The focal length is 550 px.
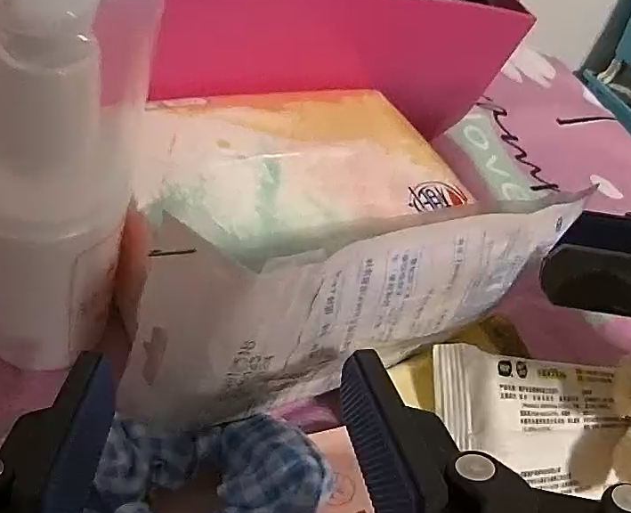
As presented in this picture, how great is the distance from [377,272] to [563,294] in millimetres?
76

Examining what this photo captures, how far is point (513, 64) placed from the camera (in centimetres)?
46.6

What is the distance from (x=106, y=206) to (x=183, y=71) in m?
0.069

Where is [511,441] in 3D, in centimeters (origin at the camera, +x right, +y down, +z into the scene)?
(6.3, 5.8, 15.9)

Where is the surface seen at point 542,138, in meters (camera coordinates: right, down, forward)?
(0.172, -0.084, 0.380)

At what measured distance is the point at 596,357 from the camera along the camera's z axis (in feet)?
0.838

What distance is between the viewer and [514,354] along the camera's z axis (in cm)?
19.9

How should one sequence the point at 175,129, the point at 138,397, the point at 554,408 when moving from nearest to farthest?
the point at 138,397 → the point at 175,129 → the point at 554,408

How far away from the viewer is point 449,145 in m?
0.316

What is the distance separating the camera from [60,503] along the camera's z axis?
7.4 cm

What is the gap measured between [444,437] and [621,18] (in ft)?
3.005

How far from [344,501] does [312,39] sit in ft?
0.497

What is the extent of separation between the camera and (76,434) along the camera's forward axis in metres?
0.087

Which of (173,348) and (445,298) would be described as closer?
(173,348)

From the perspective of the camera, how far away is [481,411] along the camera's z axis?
16.1 cm

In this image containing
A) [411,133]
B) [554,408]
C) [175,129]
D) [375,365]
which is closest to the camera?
[375,365]

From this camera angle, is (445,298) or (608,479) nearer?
(445,298)

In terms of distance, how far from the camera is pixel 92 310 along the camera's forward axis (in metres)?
0.139

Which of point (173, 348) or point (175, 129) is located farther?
point (175, 129)

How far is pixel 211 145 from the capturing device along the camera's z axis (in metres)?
0.156

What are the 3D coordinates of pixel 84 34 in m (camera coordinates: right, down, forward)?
(-0.042, -0.041, 0.089)

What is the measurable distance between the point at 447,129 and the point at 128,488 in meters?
0.260

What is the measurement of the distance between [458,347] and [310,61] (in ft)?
0.372
